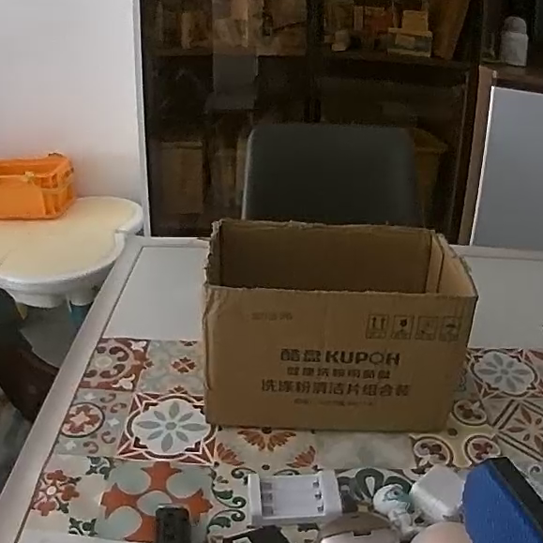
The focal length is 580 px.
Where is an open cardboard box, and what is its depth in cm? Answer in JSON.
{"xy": [336, 337], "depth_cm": 47.9}
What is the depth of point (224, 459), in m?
0.509
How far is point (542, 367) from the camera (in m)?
0.616
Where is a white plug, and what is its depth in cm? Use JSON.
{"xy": [440, 494], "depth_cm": 42.6}
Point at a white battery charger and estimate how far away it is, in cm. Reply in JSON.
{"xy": [293, 497], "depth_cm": 45.9}
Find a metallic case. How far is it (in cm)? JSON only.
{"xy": [352, 537], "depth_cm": 39.3}
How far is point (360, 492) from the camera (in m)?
0.468
